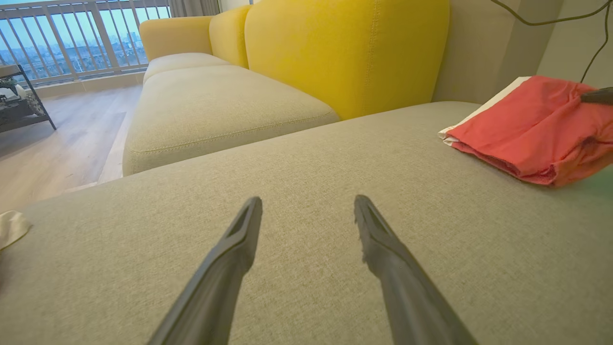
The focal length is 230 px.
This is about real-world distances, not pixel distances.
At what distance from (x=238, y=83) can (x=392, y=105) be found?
0.56 meters

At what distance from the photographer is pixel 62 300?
0.16 m

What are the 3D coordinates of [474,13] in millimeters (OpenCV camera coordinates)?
(457, -464, 613)

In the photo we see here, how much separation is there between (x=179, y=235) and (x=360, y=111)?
0.60 m

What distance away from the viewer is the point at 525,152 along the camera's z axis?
0.26m

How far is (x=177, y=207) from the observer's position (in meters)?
0.25

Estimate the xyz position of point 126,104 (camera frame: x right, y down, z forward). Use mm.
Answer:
(-1702, -736, 2147)

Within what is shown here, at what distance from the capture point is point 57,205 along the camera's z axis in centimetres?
26.8

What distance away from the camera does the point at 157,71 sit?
4.627ft

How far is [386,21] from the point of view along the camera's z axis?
56.3 cm

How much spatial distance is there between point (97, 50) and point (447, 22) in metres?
3.95

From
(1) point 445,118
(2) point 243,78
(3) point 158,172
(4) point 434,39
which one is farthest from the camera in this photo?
(2) point 243,78

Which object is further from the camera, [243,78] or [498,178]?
[243,78]

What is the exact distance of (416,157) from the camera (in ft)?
1.02

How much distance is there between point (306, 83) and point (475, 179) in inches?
28.38

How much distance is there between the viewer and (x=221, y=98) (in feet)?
2.20

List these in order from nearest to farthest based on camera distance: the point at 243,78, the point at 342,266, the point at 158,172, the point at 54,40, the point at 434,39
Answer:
the point at 342,266 → the point at 158,172 → the point at 434,39 → the point at 243,78 → the point at 54,40

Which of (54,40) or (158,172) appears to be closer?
(158,172)

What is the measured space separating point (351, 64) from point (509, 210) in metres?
0.55

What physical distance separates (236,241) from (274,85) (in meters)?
0.90

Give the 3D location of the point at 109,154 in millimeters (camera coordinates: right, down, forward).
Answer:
(-1102, -160, 1271)

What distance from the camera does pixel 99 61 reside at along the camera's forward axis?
9.442 ft

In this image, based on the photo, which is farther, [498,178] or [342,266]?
[498,178]
